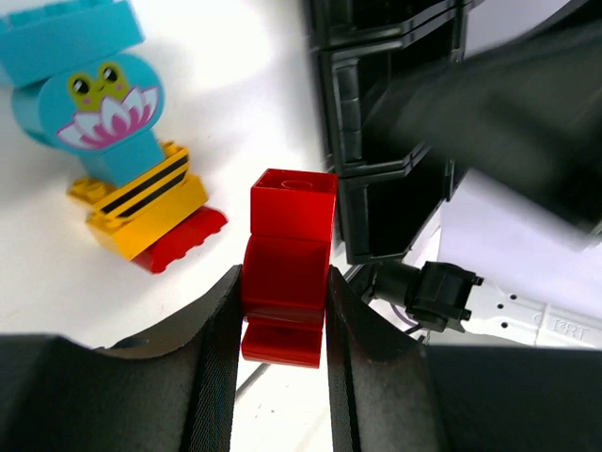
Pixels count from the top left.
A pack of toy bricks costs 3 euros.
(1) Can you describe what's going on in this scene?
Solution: A black gripper is holding a red toy piece above a white surface. To the left are more toy bricks in blue, yellow and red, one of them decorated with a frog and a pink flower. On the right there is a black container with compartments, and part of a white and black robot arm is visible.
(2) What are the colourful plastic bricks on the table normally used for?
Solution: They are toy building blocks that children stack and join together in play.
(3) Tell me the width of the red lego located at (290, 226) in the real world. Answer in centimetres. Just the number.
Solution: 3.1
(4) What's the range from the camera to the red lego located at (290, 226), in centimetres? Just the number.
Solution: 13.5
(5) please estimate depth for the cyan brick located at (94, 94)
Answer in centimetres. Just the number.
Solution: 16.4
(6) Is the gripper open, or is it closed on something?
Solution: It is closed around a red toy brick.
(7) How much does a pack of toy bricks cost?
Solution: 3 euros
